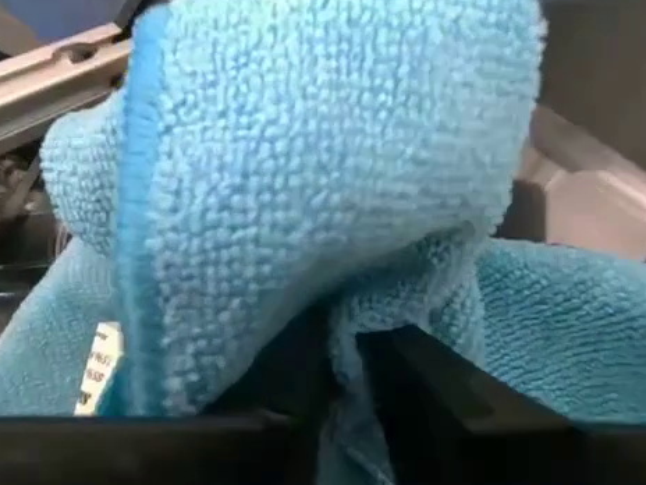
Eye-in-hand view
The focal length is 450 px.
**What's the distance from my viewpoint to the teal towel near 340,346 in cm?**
8.2 centimetres

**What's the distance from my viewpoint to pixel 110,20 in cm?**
16.0 centimetres

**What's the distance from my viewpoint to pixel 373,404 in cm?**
8.9 centimetres

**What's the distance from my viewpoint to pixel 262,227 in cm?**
6.4 centimetres

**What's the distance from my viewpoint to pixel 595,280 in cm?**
9.4 centimetres

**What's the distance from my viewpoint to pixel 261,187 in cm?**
6.3 centimetres

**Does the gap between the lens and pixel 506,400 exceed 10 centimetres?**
no

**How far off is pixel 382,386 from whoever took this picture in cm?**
8.5 centimetres

